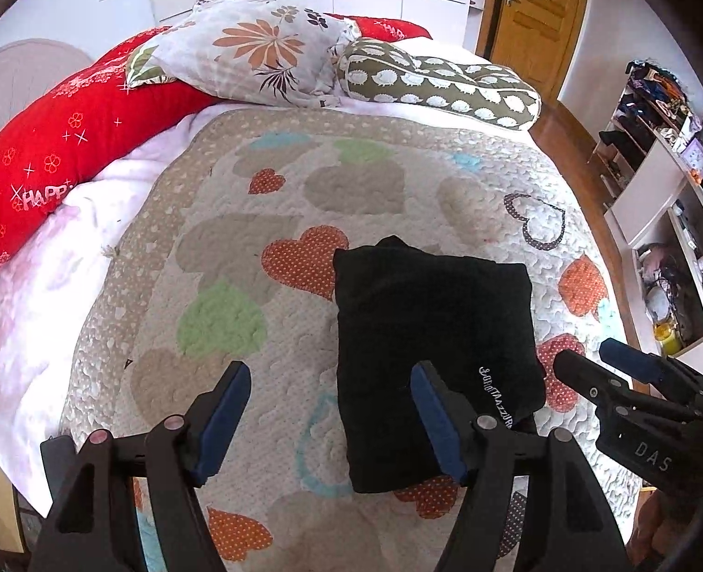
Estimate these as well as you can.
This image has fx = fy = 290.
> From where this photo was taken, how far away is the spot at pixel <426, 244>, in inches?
approximately 12.0 in
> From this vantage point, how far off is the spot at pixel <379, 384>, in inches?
approximately 7.5 in
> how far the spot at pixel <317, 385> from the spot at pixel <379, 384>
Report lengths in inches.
approximately 2.5 in
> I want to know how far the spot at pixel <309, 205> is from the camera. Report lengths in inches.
approximately 12.8 in
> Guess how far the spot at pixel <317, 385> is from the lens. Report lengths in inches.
approximately 9.0 in
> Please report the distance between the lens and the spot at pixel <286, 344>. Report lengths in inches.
approximately 9.7 in
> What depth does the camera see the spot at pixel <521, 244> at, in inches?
approximately 12.2 in
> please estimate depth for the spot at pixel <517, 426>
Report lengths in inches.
approximately 7.7 in
